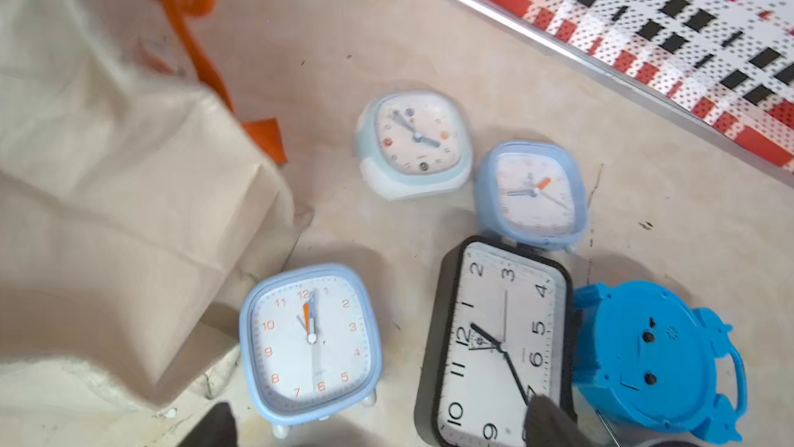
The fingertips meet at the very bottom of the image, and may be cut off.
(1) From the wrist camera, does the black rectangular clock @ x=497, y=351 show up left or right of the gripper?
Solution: Right, I think.
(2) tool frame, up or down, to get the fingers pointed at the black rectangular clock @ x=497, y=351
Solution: Move the gripper down.
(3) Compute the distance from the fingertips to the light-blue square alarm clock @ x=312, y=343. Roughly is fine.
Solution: Estimated at 19 centimetres.
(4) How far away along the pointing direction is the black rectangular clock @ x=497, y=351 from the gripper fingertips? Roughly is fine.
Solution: About 17 centimetres along the axis.
